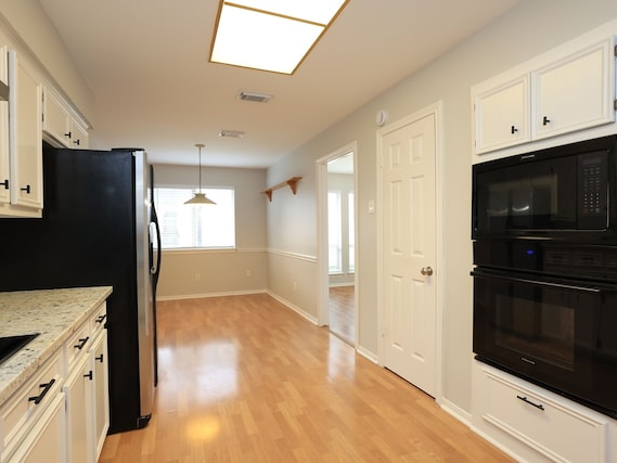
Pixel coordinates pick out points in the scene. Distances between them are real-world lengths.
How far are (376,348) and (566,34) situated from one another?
8.82ft

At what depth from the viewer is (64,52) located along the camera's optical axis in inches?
85.1

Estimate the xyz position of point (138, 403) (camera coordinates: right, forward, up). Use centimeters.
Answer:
(-111, 217, -113)

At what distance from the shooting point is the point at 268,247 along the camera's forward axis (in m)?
6.76

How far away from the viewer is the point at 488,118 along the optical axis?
6.86ft

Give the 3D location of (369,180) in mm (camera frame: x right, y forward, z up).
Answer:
(591, 3370, 501)

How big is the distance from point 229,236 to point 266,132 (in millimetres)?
2916

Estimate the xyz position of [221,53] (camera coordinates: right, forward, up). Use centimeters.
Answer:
(-61, 233, 123)

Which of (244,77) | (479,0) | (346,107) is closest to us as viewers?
(479,0)

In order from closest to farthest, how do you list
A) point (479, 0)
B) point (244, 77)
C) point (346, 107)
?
point (479, 0), point (244, 77), point (346, 107)

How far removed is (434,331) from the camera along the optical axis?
257 cm

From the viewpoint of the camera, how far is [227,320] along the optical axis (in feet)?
15.7

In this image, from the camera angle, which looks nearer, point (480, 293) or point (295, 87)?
point (480, 293)

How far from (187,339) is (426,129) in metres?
3.38

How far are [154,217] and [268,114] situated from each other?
5.86 feet

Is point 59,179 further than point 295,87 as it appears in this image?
No

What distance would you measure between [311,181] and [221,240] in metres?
2.76

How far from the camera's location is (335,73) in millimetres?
2721

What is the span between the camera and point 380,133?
3161 mm

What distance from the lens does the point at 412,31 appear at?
2.19 metres

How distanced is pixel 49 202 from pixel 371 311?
2.78 meters

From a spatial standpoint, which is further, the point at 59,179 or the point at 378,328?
the point at 378,328

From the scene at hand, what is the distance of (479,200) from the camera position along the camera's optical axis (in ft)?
7.01
